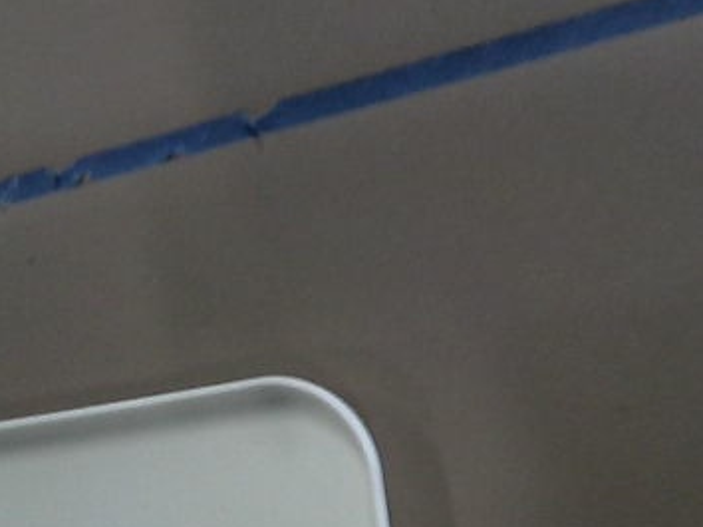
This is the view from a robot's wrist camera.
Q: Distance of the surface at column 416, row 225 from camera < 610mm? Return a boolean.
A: True
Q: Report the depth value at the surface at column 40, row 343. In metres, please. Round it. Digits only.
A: 0.34
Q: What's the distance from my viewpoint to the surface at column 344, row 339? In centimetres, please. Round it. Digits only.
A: 30
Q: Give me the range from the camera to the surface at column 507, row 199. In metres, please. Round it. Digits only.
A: 0.28
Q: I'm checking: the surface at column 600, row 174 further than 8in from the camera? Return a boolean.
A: True
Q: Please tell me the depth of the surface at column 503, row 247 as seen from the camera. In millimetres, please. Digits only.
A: 282
